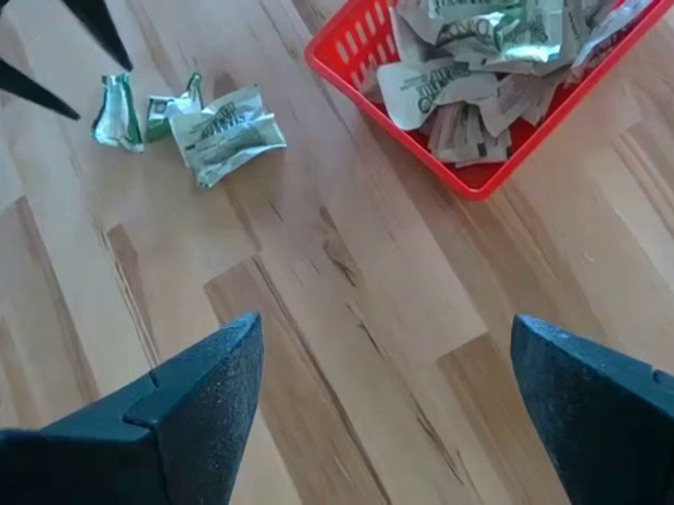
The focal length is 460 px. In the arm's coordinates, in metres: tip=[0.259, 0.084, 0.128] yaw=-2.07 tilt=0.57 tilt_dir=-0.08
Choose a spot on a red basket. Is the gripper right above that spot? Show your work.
Red basket: pixel (353, 46)
Where the gripper would land: (438, 328)
Error right in the image ~ -0.037 m
Error up in the image ~ 0.145 m
Image right, in the arm's axes = (cos(yaw), sin(yaw)) = (cos(-2.07), sin(-2.07)) = (-0.479, -0.878)
Image up, in the arm's axes = (-sin(yaw), cos(yaw)) = (0.878, -0.479)
Move = error right * image right + error up * image up = -0.037 * (-0.479, -0.878) + 0.145 * (0.878, -0.479) = (0.145, -0.037) m
Target = tip + move = (0.259, 0.084) + (0.145, -0.037) = (0.404, 0.047) m
Distance to move = sqrt(0.145**2 + (-0.037)**2) = 0.150 m
Lined up (within 0.02 m)? 0.150 >= 0.02, so no
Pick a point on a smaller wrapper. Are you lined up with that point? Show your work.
Smaller wrapper: pixel (115, 125)
Where the gripper would land: (438, 328)
Error right in the image ~ -0.201 m
Error up in the image ~ 0.128 m
Image right, in the arm's axes = (cos(yaw), sin(yaw)) = (cos(-2.07), sin(-2.07)) = (-0.479, -0.878)
Image up, in the arm's axes = (-sin(yaw), cos(yaw)) = (0.878, -0.479)
Move = error right * image right + error up * image up = -0.201 * (-0.479, -0.878) + 0.128 * (0.878, -0.479) = (0.209, 0.115) m
Target = tip + move = (0.259, 0.084) + (0.209, 0.115) = (0.468, 0.199) m
Distance to move = sqrt(0.209**2 + 0.115**2) = 0.239 m
Lined up (within 0.02 m)? 0.239 >= 0.02, so no
